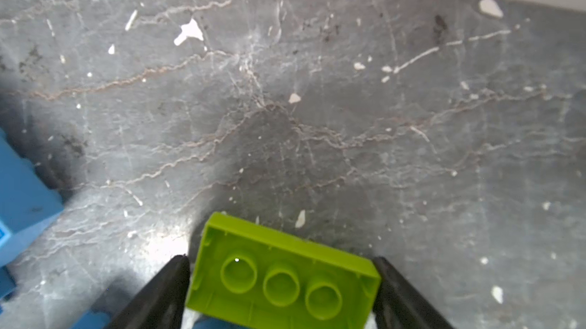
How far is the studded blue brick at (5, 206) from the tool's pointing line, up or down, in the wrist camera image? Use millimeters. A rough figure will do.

up: 31

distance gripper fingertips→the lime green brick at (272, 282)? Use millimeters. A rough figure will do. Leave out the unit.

7

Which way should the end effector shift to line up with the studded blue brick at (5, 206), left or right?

left

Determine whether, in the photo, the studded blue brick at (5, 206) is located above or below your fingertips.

above

